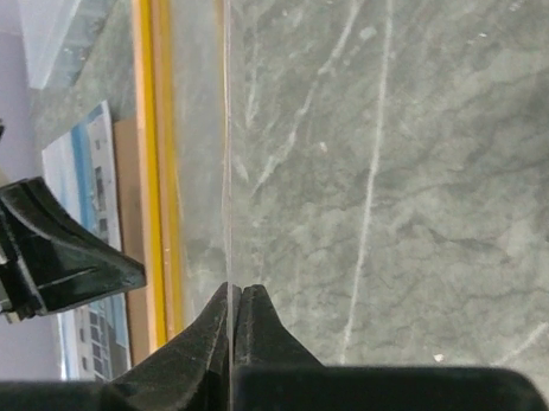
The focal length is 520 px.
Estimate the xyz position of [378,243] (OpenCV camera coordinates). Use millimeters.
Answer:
(45, 16, 222)

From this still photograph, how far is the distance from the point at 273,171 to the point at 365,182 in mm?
70

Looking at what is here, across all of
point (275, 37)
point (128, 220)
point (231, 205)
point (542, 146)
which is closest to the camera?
point (542, 146)

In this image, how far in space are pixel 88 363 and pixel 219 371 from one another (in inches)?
22.99

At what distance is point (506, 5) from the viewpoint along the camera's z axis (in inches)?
6.79

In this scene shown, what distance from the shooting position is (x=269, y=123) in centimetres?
28.4

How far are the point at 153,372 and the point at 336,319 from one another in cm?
17.5

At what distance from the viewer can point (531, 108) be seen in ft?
0.548

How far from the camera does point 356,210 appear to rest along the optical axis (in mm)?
233

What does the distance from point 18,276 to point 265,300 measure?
0.316 metres

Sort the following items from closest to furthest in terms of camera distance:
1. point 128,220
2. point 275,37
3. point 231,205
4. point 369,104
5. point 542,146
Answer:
point 542,146 → point 369,104 → point 275,37 → point 231,205 → point 128,220

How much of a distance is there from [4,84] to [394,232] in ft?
2.617

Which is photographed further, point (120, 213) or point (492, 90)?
point (120, 213)

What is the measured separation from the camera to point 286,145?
10.75 inches

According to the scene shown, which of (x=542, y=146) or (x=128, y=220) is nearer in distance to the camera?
(x=542, y=146)

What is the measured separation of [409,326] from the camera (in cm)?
21.0

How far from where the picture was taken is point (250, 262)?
1.002 feet

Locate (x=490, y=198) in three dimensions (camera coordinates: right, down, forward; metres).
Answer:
(0.075, -0.002, 0.180)

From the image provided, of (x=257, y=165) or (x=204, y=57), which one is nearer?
(x=257, y=165)

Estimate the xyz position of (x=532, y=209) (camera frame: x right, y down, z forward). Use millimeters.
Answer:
(83, 1, 167)

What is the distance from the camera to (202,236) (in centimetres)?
35.4

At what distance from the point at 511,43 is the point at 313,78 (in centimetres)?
10.1

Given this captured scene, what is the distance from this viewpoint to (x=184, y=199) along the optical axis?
374 mm
